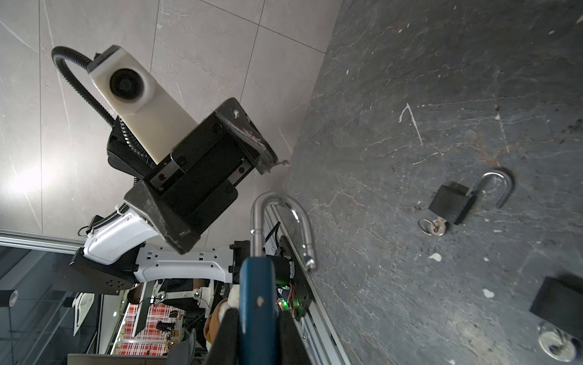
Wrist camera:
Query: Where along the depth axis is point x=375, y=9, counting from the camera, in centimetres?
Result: about 47.6 centimetres
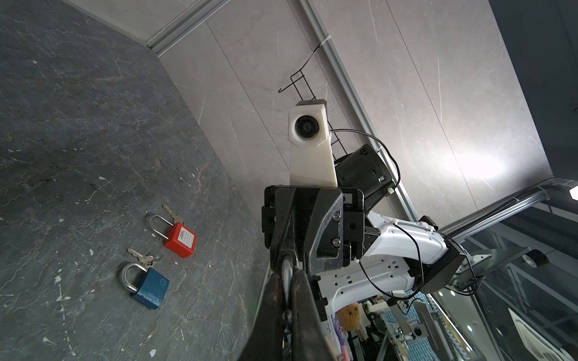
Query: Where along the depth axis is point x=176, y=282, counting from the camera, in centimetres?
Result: about 31.6 centimetres
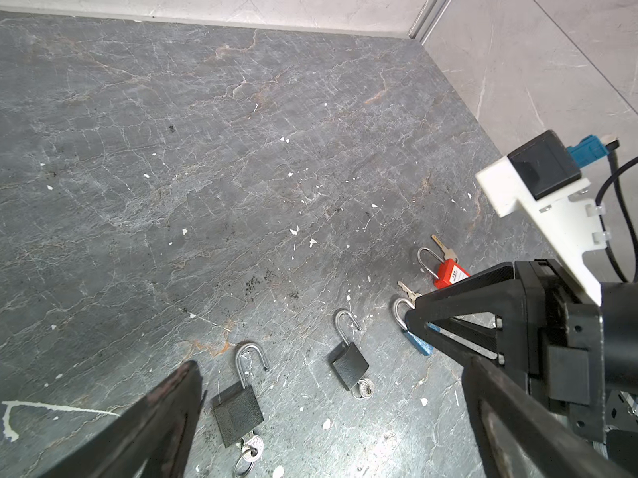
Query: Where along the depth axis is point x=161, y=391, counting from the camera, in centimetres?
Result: about 7.8 centimetres
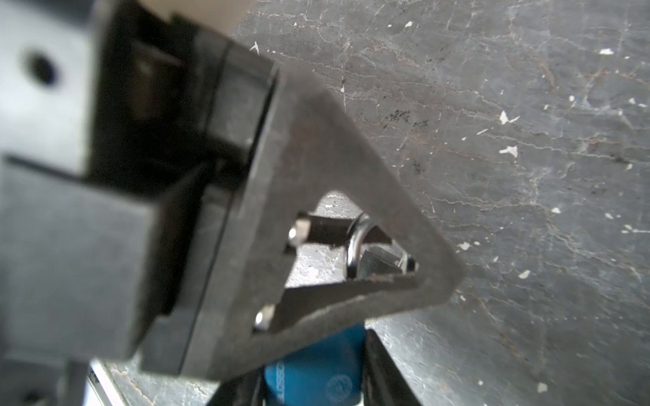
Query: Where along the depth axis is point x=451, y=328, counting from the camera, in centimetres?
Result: about 16.4 centimetres
